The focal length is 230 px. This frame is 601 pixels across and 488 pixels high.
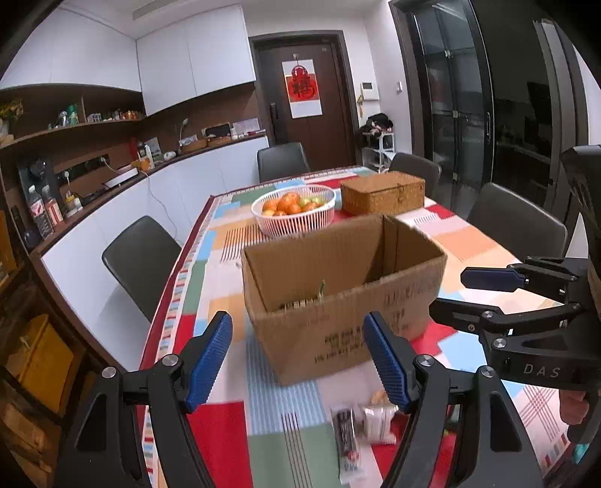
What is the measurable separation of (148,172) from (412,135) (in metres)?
2.12

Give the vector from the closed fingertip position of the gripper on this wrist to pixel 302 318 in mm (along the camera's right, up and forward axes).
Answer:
(5, -24, 80)

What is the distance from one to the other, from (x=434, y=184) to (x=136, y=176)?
63.13 inches

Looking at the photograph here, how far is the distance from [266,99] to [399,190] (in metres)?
1.99

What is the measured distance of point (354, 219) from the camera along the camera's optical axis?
337 millimetres

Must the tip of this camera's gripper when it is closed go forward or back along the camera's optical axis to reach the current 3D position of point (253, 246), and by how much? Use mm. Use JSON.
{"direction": "forward", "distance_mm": 187}

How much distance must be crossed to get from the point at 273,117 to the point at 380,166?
3.915ft

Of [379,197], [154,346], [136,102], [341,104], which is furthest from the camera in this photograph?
[341,104]

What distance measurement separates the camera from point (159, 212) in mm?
1398

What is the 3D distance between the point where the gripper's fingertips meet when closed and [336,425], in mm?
196

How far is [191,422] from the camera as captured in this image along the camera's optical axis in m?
0.24

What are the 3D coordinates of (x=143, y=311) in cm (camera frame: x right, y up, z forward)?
(-52.8, -19.3, 64.9)

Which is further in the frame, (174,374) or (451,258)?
(451,258)

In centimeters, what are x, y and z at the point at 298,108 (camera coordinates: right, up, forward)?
(1.2, 152.5, 205.2)

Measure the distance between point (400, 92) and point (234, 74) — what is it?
1.44 m

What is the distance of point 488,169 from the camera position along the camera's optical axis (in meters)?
1.05

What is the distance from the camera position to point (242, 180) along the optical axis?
191.0 centimetres

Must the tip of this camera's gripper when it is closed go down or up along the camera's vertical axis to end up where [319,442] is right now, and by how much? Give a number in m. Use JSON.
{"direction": "down", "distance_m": 0.188}

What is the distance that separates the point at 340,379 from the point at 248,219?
63.3cm

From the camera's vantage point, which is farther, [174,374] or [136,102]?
[136,102]

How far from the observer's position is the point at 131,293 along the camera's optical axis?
626 mm

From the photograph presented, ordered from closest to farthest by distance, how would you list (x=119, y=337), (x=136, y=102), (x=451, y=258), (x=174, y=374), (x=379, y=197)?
(x=174, y=374), (x=451, y=258), (x=379, y=197), (x=119, y=337), (x=136, y=102)

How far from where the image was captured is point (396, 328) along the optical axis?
262mm

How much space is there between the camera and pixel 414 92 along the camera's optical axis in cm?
137.8

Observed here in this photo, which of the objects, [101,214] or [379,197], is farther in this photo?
[101,214]

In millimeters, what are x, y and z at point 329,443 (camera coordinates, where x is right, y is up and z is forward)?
(38, -223, 204)

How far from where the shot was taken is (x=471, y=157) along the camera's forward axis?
1187mm
